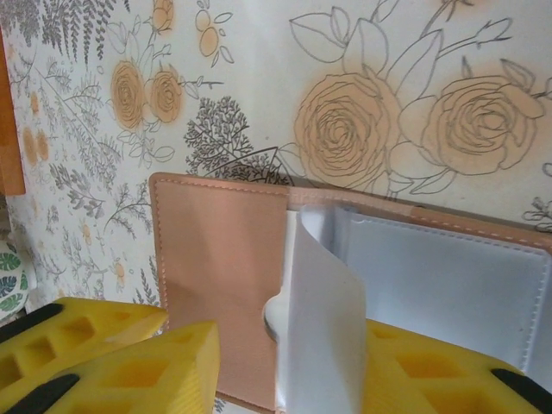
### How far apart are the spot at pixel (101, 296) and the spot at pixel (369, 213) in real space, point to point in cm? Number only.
26.7

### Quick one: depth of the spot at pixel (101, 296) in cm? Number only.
29.0

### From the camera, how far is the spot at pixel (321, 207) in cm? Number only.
11.8

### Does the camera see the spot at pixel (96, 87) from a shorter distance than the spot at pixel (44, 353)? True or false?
False

